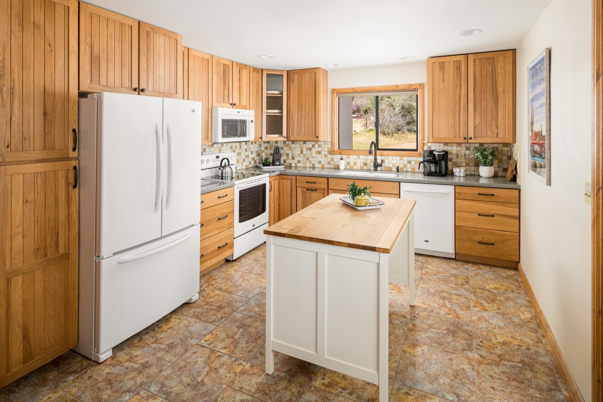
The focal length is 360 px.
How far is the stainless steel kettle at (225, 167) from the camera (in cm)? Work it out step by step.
Opposite edges: (227, 157), (227, 179)
Physical size: about 26.1 cm
Size in pixels = 179 - 157 = 22 px
Depth = focal length * physical size / size in pixels = 360 * 26.1 / 22 = 427.1 cm
